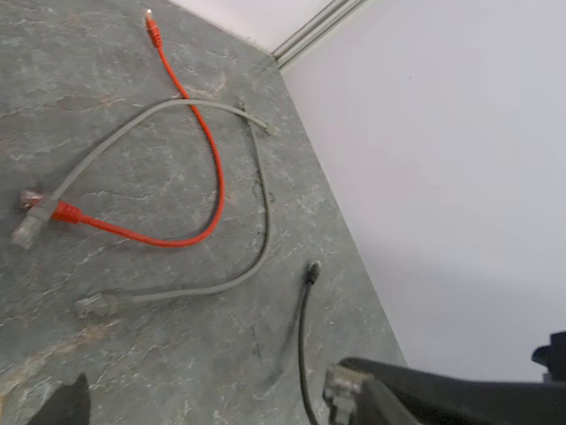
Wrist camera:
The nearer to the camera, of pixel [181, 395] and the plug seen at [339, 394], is the plug seen at [339, 394].
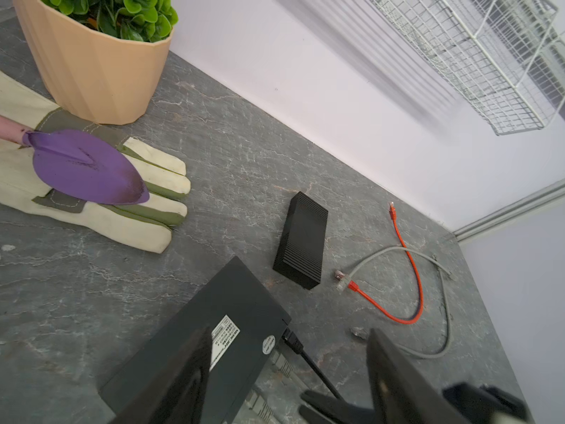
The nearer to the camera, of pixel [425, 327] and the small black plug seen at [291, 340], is the small black plug seen at [291, 340].
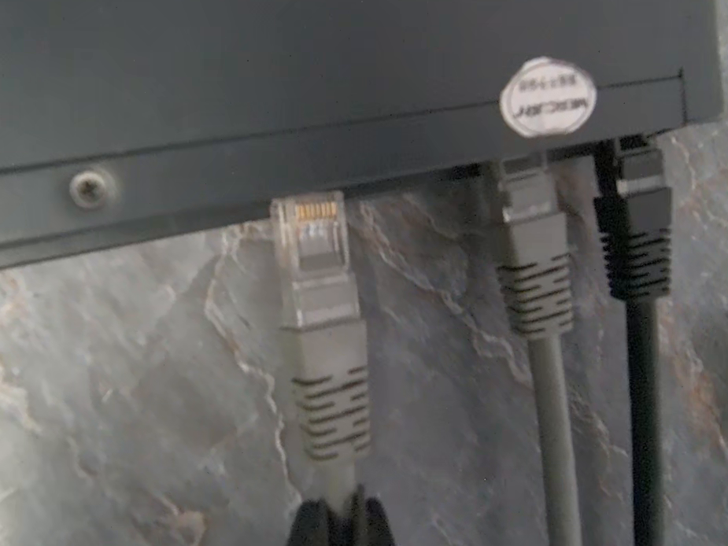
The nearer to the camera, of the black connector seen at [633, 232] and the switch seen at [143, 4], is the switch.
